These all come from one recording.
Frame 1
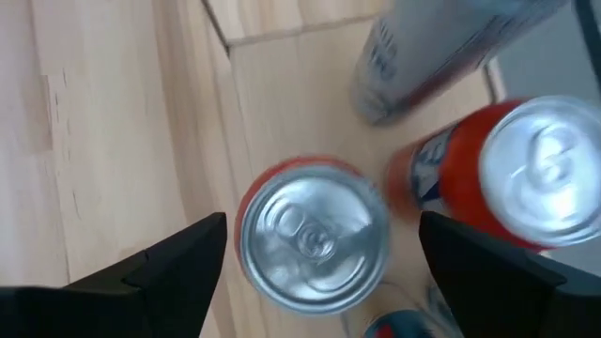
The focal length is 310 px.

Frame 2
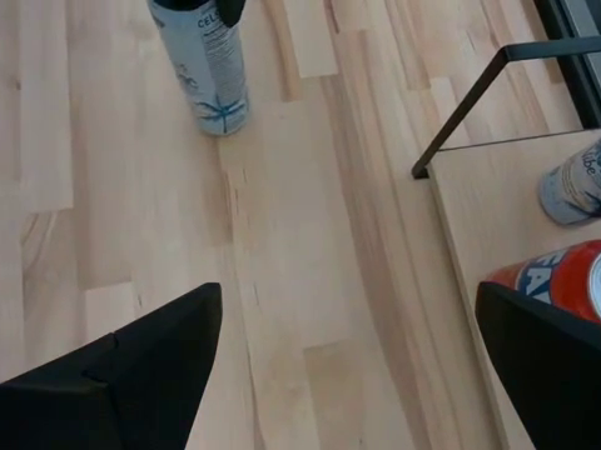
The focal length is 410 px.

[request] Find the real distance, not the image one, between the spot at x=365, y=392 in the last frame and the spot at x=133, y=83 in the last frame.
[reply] I get 37.3 cm.
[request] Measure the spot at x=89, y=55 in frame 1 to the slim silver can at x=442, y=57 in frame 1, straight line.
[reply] It comes to 31.6 cm.
